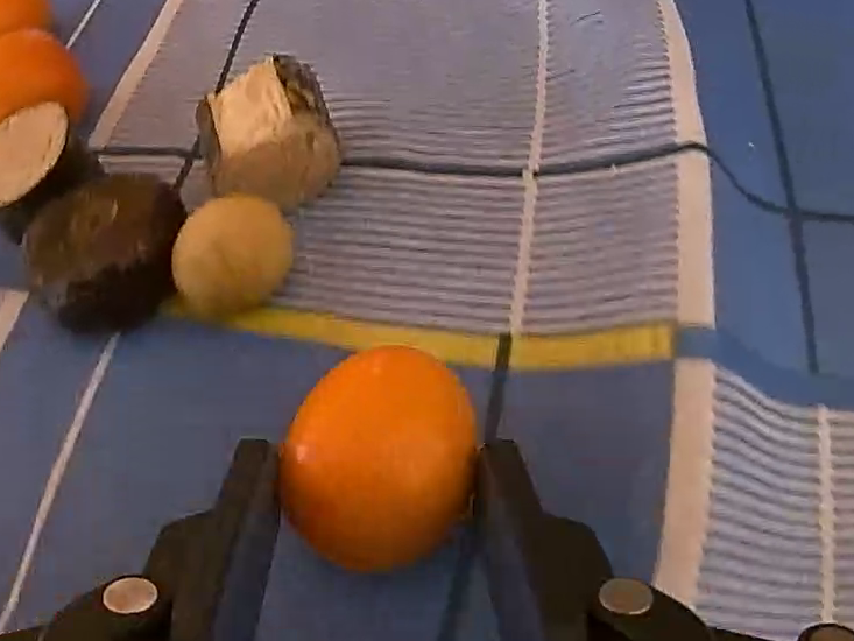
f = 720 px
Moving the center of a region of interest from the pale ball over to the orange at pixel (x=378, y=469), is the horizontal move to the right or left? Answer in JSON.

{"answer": "right"}

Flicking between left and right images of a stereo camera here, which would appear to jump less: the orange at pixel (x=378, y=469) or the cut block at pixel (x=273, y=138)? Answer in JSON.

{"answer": "the cut block"}

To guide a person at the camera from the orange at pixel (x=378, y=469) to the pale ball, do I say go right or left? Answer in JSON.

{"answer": "left"}

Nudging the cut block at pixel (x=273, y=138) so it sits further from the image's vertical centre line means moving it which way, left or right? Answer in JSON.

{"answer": "left"}

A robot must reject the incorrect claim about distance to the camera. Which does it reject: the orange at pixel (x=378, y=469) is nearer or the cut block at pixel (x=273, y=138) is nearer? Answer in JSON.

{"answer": "the cut block is nearer"}

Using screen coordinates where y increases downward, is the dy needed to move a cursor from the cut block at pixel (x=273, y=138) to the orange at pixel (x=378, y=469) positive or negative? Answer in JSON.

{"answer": "positive"}

